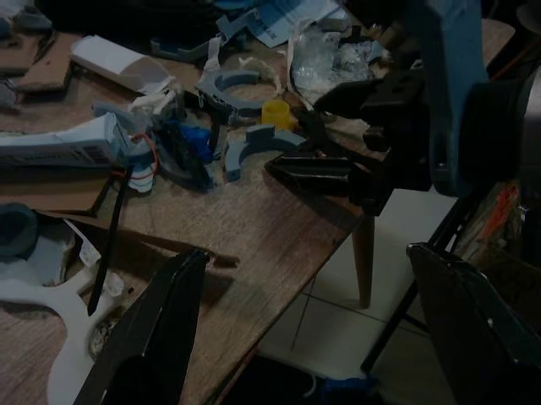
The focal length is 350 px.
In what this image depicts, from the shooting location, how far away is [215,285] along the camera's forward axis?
0.580 ft

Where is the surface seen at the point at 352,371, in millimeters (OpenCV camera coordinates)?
(183, 400, 816)

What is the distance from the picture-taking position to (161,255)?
185 millimetres

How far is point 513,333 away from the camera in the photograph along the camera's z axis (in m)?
0.067

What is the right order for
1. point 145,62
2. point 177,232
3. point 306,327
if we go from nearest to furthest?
point 177,232
point 145,62
point 306,327

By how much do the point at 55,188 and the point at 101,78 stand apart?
0.143m

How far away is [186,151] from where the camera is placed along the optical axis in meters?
0.218

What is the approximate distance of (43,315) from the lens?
0.532 ft

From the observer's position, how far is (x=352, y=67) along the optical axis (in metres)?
0.321

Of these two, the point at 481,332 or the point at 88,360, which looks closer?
the point at 481,332

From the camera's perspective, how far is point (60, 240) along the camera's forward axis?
184 millimetres

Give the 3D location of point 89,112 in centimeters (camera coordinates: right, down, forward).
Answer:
(-14.6, -7.1, 27.3)

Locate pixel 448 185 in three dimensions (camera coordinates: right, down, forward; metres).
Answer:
(0.083, -0.008, 0.165)

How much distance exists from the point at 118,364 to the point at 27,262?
0.500 ft

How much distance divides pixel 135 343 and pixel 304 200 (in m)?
0.163

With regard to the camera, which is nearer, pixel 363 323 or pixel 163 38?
pixel 163 38

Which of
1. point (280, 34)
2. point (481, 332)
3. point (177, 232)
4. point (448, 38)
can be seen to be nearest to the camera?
point (481, 332)

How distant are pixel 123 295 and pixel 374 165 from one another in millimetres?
153

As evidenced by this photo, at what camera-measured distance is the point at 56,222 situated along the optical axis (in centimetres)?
19.1

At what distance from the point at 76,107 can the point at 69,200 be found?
11.7 centimetres

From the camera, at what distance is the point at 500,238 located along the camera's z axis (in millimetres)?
421

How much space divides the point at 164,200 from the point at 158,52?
0.195 meters
